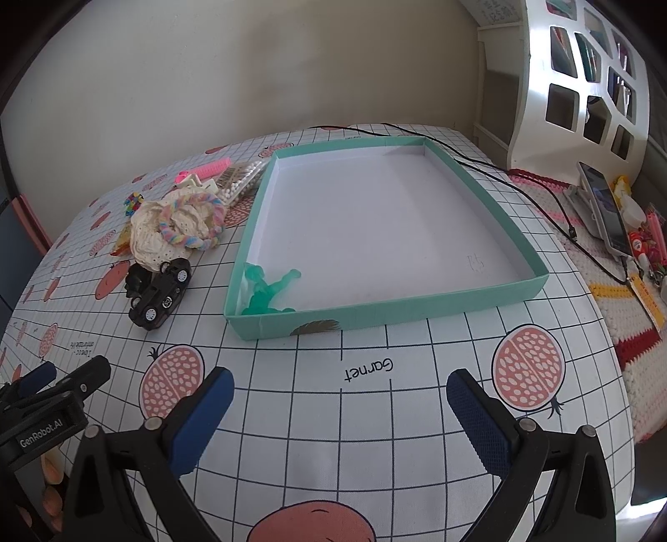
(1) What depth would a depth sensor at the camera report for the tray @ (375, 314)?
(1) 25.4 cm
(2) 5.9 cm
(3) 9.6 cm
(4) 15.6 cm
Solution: (4) 15.6 cm
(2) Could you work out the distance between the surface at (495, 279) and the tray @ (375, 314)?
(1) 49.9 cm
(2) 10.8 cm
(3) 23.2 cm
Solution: (2) 10.8 cm
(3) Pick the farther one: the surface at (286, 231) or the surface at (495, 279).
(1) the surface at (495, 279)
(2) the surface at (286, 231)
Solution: (2) the surface at (286, 231)
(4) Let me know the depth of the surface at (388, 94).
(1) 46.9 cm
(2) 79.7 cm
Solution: (1) 46.9 cm
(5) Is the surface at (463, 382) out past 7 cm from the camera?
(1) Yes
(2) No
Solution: (1) Yes
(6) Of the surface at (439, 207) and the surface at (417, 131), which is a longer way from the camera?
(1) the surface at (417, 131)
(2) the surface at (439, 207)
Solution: (1) the surface at (417, 131)
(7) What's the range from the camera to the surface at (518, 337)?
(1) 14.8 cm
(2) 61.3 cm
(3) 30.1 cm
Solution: (1) 14.8 cm
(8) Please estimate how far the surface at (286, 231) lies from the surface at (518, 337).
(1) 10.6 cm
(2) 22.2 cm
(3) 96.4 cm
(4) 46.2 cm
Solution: (2) 22.2 cm
